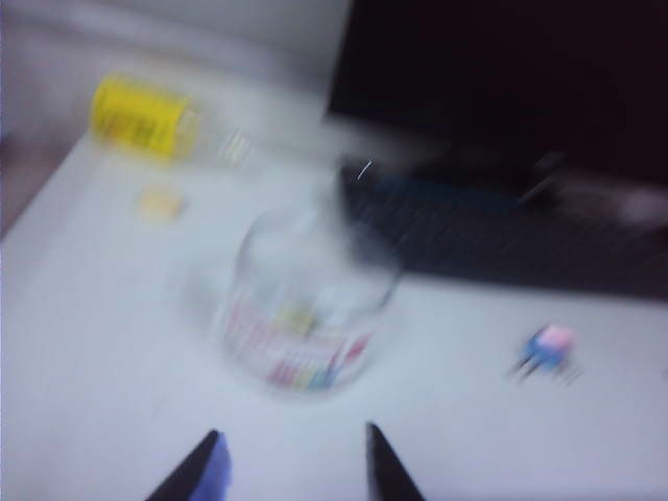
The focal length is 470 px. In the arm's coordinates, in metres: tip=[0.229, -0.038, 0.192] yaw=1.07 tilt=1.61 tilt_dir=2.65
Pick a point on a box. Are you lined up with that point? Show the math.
Box: pixel (308, 307)
Going straight down, the gripper lands: below the picture
Gap right in the picture ≈ 0.006 m
Gap up in the picture ≈ 0.140 m
Picture right, in the arm's axes = (cos(yaw), sin(yaw)) = (cos(1.07), sin(1.07)) = (0.480, 0.877)
Picture up, in the arm's axes = (-sin(yaw), cos(yaw)) = (-0.877, 0.480)
Move = gap right × picture right + gap up × picture up = 0.006 × (0.480, 0.877) + 0.140 × (-0.877, 0.480) = (-0.120, 0.072) m
New position = tip + move = (0.229, -0.038) + (-0.120, 0.072) = (0.109, 0.034) m
Length of the move = √((-0.120)² + 0.072²) = 0.140 m
Lined up (within 0.02 m)? 0.140 ≥ 0.02, so no
